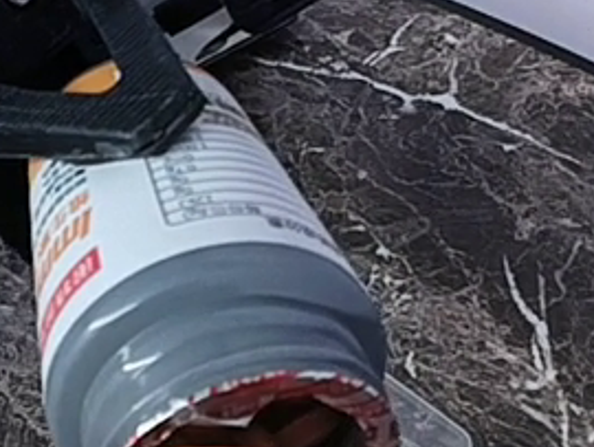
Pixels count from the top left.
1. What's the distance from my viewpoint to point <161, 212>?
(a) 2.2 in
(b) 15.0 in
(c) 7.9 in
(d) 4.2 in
(d) 4.2 in
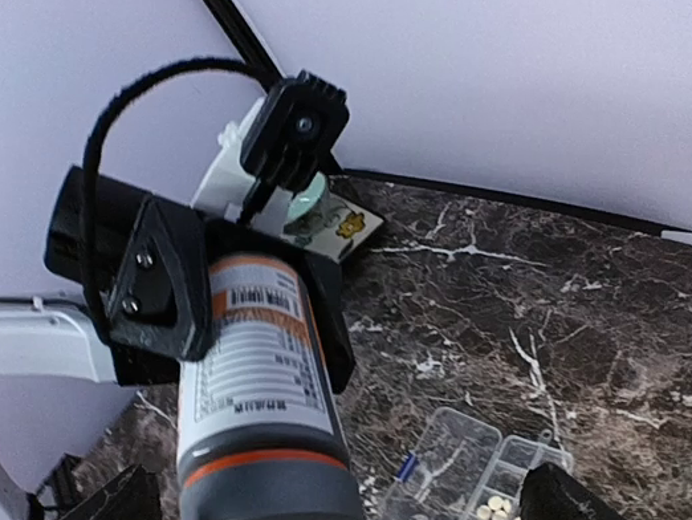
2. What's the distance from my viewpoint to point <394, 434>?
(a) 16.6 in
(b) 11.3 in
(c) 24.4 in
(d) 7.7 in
(a) 16.6 in
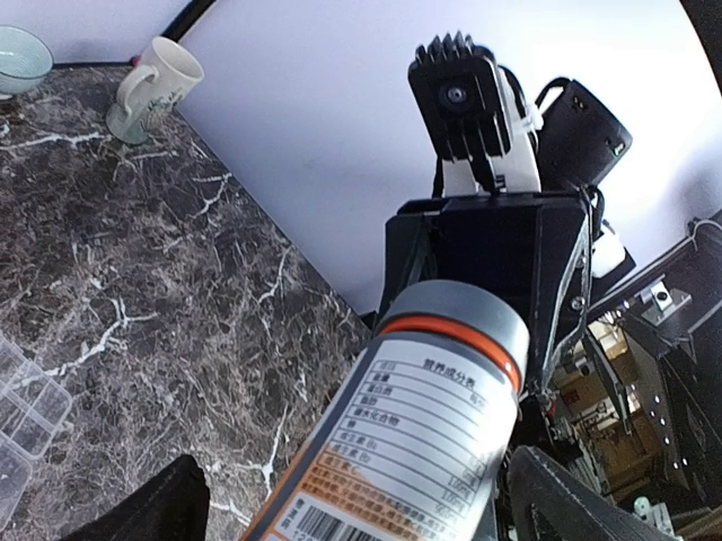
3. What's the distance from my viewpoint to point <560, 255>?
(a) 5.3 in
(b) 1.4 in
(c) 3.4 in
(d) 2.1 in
(a) 5.3 in
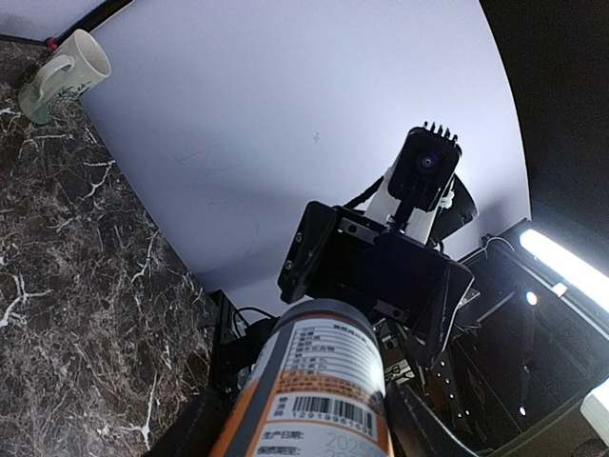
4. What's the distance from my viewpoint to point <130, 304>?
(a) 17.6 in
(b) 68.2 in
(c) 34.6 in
(a) 17.6 in
